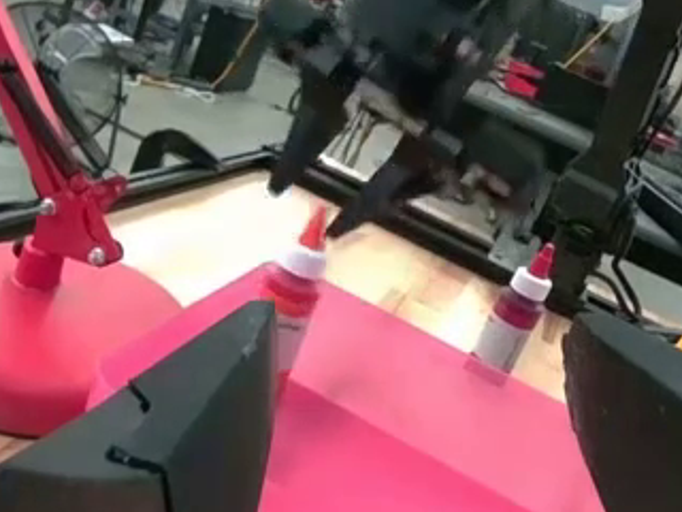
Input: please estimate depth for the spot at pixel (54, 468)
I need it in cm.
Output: 6.0
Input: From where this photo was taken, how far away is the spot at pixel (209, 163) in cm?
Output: 75.7
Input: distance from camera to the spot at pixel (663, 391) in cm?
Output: 7.8
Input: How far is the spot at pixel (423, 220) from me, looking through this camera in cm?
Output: 84.5
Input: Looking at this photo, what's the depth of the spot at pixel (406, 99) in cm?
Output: 36.5
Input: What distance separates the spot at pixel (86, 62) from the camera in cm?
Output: 278.3
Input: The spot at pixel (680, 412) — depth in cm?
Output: 7.5
